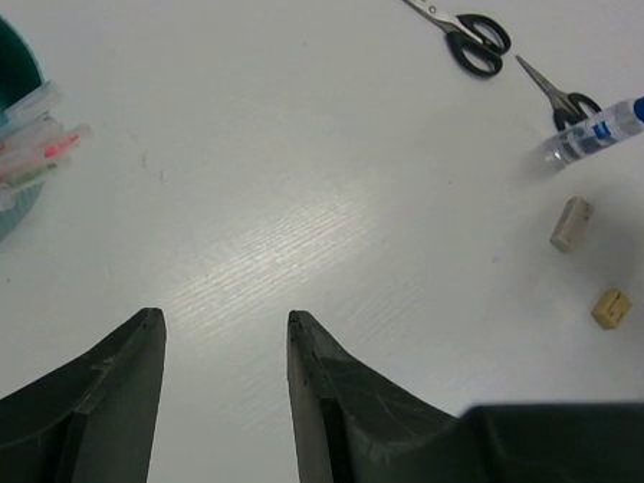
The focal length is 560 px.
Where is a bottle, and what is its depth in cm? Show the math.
Location: (623, 121)
Edge pixels: (615, 104), (629, 136)
Apparent size = √((629 − 615)² + (136 − 104)²) = 35 px
Physical size ≈ 3.0 cm
Distance = focal length × physical size / apparent size = 560 × 3.0 / 35 = 48.0 cm
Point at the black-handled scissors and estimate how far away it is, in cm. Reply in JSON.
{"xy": [476, 36], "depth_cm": 53.1}
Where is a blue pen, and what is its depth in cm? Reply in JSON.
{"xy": [45, 97], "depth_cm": 28.5}
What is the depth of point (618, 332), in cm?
51.6
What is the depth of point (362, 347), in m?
0.443
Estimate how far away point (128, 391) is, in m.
0.106
